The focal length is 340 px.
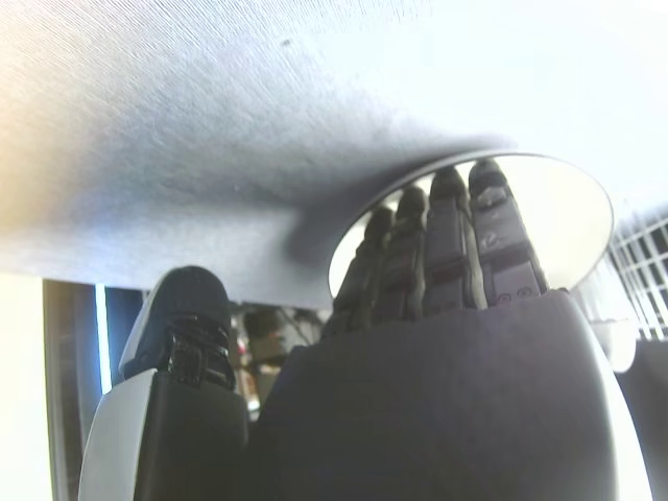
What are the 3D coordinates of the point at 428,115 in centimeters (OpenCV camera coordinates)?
(3.0, -6.4, 14.5)

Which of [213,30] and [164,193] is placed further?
[164,193]

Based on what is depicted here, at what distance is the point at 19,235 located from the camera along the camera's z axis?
0.157m

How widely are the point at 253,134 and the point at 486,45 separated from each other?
8.8cm

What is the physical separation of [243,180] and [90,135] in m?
0.060

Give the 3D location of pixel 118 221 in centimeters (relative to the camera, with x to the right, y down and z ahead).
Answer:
(-11.7, -2.2, 16.8)

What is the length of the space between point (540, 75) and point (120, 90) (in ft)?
0.489

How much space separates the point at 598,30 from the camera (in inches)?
4.69

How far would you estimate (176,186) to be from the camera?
0.497 feet

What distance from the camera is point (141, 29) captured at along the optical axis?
0.274 ft

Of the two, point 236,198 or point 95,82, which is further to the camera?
point 236,198

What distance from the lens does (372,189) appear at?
7.85 inches

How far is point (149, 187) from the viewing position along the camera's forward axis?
0.148m

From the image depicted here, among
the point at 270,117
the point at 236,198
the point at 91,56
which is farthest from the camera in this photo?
the point at 236,198

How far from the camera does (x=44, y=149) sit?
11.3cm

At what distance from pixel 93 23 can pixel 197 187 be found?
81mm

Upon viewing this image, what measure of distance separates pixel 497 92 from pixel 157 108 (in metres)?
0.127

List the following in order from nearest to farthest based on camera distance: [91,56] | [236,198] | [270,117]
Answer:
[91,56], [270,117], [236,198]

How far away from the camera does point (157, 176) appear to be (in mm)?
142

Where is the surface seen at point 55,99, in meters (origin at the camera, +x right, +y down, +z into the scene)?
(-0.086, -0.048, 0.096)

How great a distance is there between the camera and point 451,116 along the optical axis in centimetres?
14.9

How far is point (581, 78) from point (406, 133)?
7.7 cm

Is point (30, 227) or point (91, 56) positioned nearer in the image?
point (91, 56)
